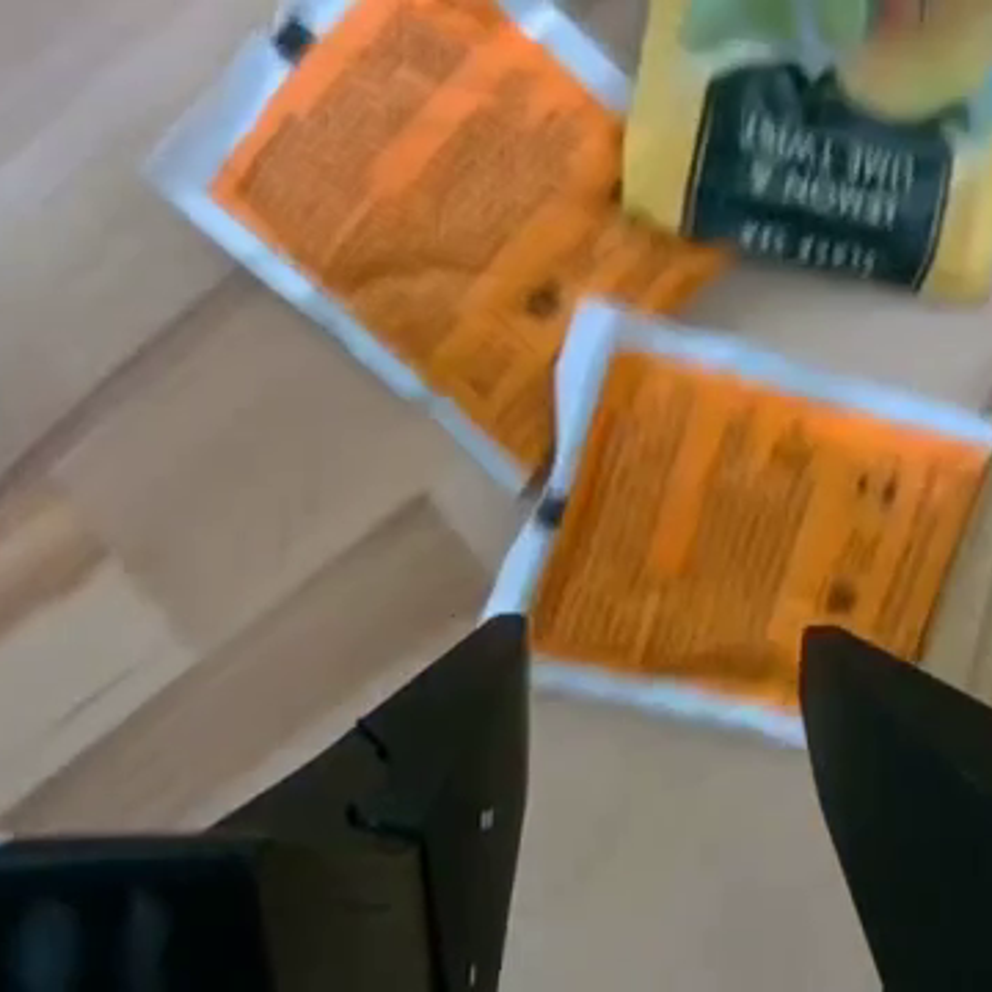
Question: What's the horizontal offset of the yellow-green sachet at pixel (850, 125) from the tool tip in this view (millimeters)?
Answer: right: 31

Question: Forward gap along the gripper's pointing direction between gripper tips and the orange sachet at pixel (753, 519) (millimeters)? Digits only.
Answer: 46

Question: In the hand cam, gripper up or down to aim squarely at the yellow-green sachet at pixel (850, 125)?
Answer: up

Question: How big is the sideways gap from the hand to the orange sachet at pixel (753, 519), and which way (millimeters)?
Answer: right: 17

Question: Estimate the camera's range to the yellow-green sachet at pixel (850, 125). I need it in millimeters. Digits only.
Answer: 142

